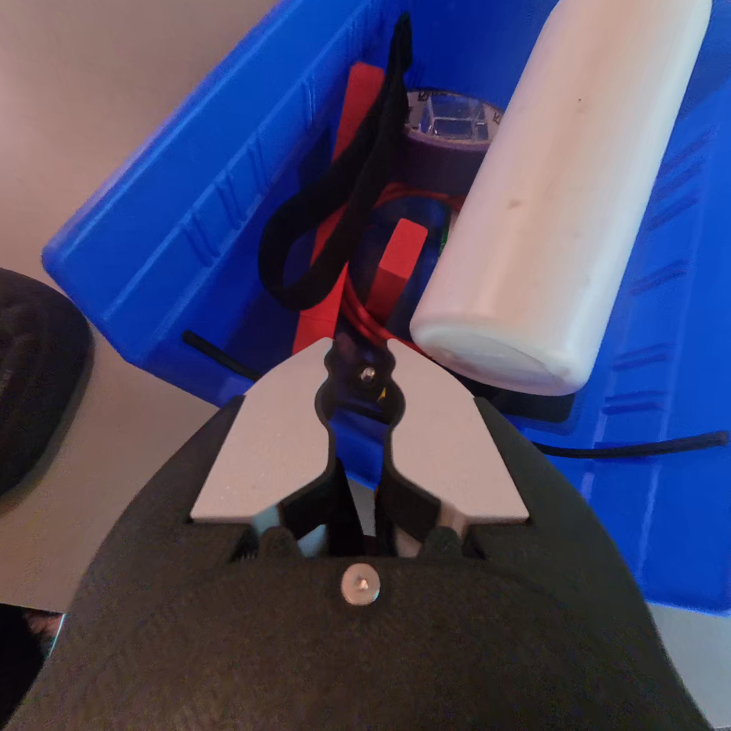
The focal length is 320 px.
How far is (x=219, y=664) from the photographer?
42 millimetres

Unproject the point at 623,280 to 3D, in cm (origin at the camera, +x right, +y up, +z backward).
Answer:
(14.4, 4.8, -18.1)

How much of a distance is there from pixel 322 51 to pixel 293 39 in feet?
0.086

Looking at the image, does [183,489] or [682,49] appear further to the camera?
[682,49]

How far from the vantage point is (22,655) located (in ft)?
0.749

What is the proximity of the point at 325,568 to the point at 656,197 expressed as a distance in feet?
0.854

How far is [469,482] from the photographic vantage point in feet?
0.233

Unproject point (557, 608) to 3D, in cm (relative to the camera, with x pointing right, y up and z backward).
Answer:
(2.8, -3.6, -4.8)

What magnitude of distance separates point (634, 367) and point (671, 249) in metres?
0.068

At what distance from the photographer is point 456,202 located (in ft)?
0.674

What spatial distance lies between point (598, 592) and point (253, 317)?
187mm

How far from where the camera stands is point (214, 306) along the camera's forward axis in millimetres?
160

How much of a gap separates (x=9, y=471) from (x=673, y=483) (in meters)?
0.280

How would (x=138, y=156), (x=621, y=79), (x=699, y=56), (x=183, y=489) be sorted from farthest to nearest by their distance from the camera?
1. (x=699, y=56)
2. (x=621, y=79)
3. (x=138, y=156)
4. (x=183, y=489)

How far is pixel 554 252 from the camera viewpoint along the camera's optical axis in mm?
109

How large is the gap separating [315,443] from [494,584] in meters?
0.046

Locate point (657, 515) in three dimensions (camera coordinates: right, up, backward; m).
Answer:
(0.101, -0.052, -0.113)

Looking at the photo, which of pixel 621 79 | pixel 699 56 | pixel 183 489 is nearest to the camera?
pixel 183 489

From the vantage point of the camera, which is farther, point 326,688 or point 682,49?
point 682,49

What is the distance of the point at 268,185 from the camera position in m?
0.157

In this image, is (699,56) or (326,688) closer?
(326,688)

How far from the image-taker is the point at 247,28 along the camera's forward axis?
0.839ft

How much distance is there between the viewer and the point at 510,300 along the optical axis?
108mm
